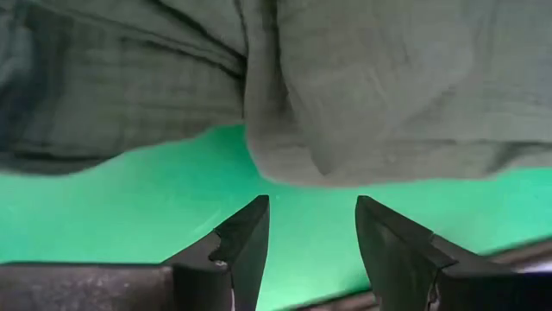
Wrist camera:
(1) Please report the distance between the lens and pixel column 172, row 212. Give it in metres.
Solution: Estimated at 0.156 meters.
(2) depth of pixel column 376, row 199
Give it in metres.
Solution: The depth is 0.188 meters.
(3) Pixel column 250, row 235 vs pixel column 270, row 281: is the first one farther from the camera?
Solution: No
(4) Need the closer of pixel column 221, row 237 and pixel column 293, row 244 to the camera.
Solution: Pixel column 221, row 237 sits closer.
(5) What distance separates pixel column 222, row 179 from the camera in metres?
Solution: Close to 0.161 meters.
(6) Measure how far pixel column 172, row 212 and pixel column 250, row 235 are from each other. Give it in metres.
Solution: 0.100 meters
